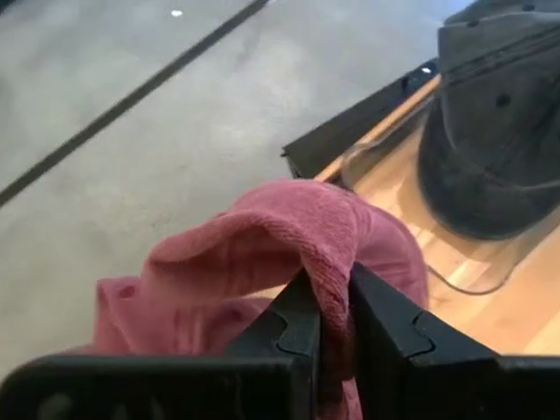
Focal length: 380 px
What depth does the camera see the spot at (516,28) at?
Options: 0.18 metres | 0.26 metres | 0.38 metres
Answer: 0.26 metres
What depth does the camera see the spot at (471,144) at?
Options: 0.17 metres | 0.31 metres
Answer: 0.31 metres
What depth does the camera see the spot at (364,288) at?
Options: 0.05 metres | 0.08 metres
Answer: 0.08 metres
